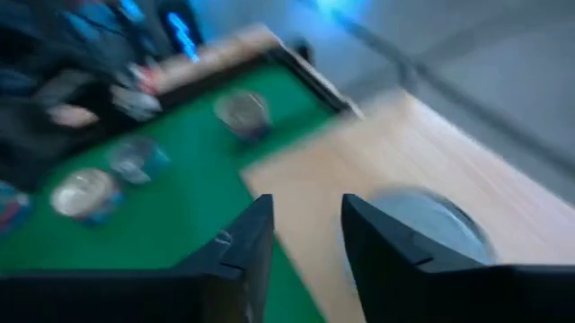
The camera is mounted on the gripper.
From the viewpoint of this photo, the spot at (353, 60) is 2133 mm away.
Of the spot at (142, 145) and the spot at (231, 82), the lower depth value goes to the spot at (142, 145).
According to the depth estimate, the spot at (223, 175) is 469 mm from the camera.
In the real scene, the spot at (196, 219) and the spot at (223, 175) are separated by 82 mm, point to point.
